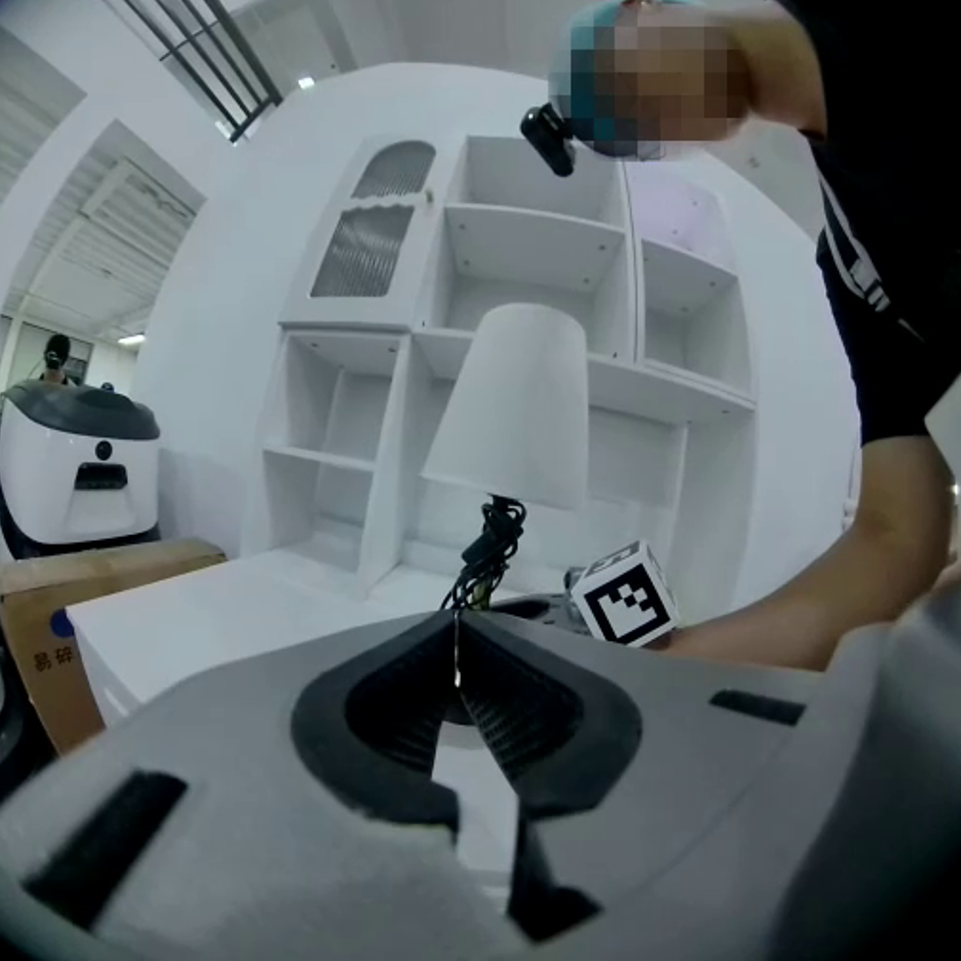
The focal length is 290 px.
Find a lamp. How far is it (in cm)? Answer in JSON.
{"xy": [510, 415], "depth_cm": 21.8}
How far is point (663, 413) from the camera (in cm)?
59.1
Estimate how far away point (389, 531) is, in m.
0.585
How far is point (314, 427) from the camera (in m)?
0.682
